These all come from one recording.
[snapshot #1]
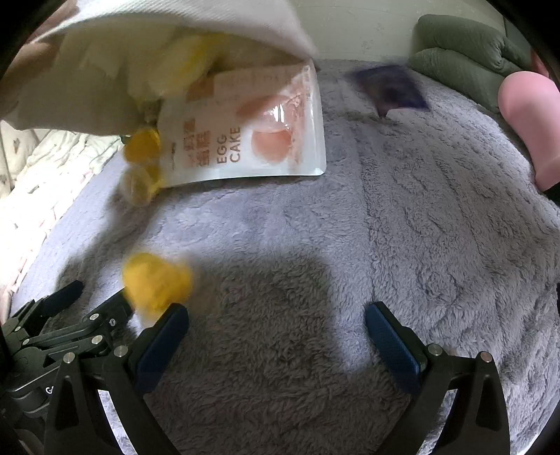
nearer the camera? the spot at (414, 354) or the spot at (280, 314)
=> The spot at (414, 354) is closer.
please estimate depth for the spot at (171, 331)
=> Approximately 89 mm.
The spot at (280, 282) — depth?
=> Its depth is about 119 mm.
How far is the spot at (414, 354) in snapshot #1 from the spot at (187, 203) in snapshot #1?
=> It comes to 186 mm.
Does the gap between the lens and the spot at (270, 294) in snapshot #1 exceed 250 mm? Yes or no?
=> no
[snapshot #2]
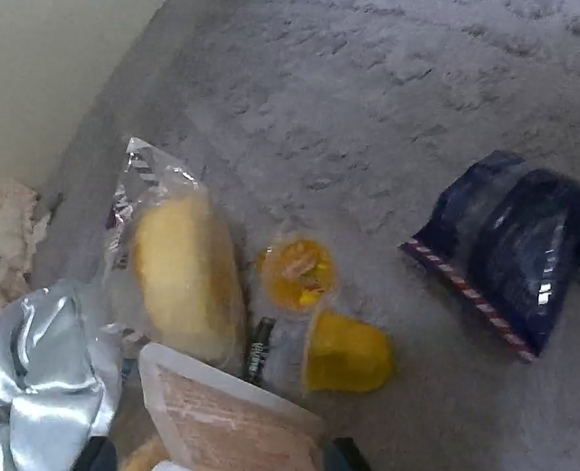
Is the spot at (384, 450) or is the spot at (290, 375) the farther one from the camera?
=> The more distant is the spot at (290, 375).
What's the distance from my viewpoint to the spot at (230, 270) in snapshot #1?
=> 129 mm from the camera.
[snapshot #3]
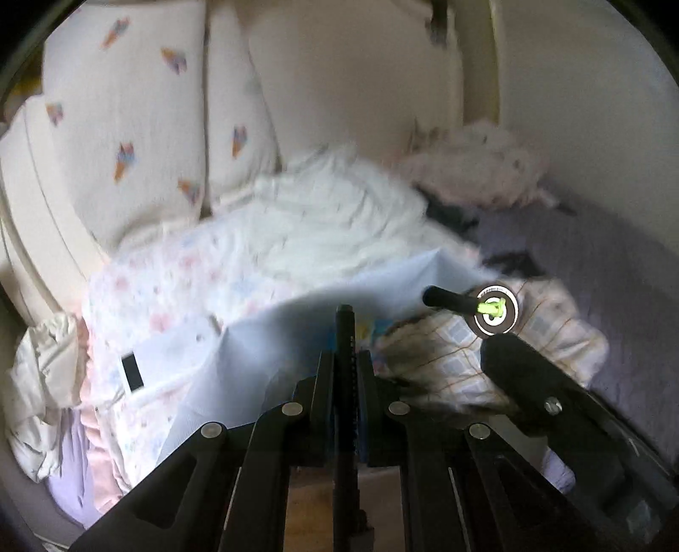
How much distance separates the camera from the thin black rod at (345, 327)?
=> 128 mm, roughly.
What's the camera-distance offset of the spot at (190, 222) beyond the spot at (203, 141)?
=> Something like 59 mm.
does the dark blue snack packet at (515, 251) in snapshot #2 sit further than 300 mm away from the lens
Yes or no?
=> no
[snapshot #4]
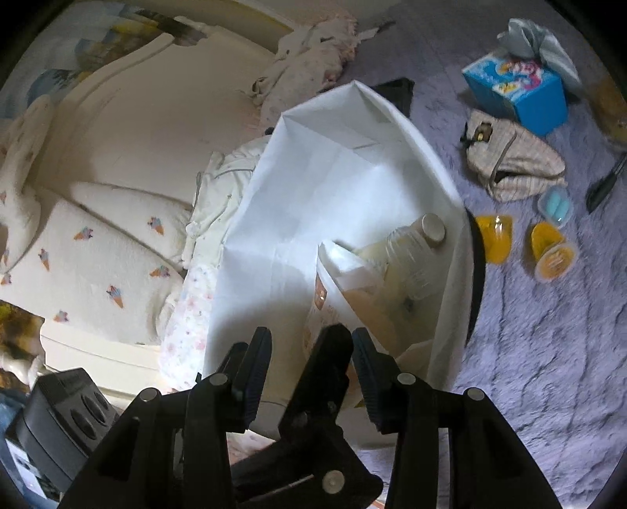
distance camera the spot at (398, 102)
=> I'd say 275 mm.
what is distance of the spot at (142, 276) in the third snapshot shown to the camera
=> The spot at (142, 276) in the third snapshot shown sits about 289 mm away.
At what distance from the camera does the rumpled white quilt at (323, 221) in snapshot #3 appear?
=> Roughly 375 mm.
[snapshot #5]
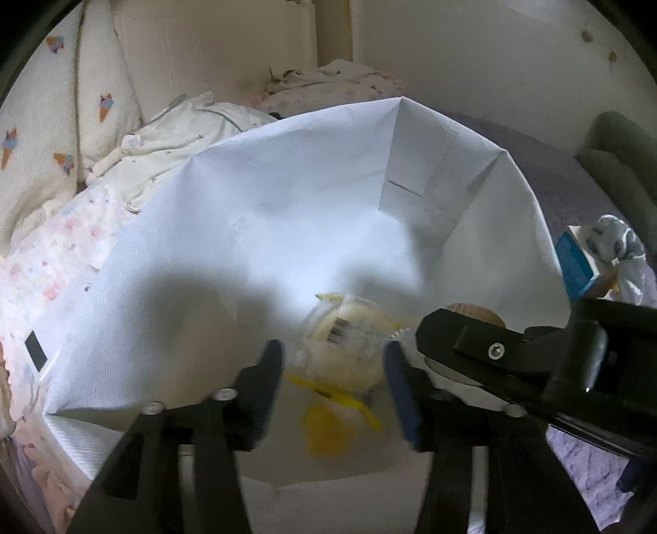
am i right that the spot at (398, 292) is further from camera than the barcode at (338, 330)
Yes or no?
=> yes
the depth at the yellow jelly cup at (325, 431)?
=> It's roughly 184 mm from the lens.
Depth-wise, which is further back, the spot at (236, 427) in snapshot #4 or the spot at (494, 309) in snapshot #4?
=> The spot at (494, 309) in snapshot #4, I'd say.
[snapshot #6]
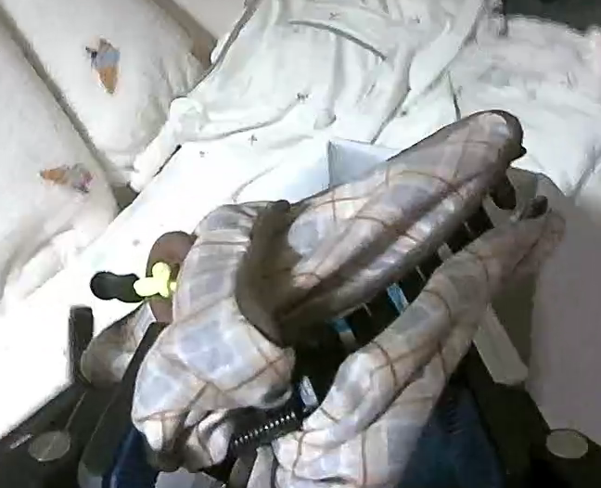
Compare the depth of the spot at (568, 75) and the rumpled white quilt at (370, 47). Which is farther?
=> That would be the rumpled white quilt at (370, 47).
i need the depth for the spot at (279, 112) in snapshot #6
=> It's 462 mm away.
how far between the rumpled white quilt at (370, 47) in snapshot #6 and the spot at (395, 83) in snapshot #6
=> Straight line: 34 mm.
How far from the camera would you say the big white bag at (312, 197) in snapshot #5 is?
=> Its depth is about 240 mm.
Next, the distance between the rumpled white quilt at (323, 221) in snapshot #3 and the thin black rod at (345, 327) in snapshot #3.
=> Close to 276 mm.
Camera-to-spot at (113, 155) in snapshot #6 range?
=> Depth: 507 mm.
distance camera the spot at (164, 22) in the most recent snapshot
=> It's roughly 511 mm from the lens.
